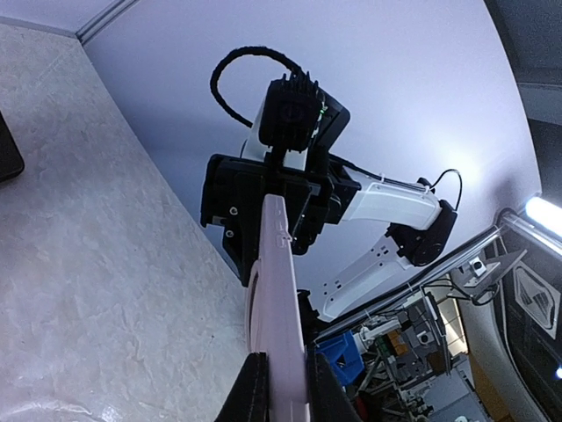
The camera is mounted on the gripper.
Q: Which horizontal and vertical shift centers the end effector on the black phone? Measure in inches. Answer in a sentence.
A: To aim the arm at the black phone, jog it 10.9 inches to the left and 1.0 inches up.
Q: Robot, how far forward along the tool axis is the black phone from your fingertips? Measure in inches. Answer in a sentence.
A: Projected onto the approach axis, the distance from the fingertips to the black phone comes to 6.8 inches.
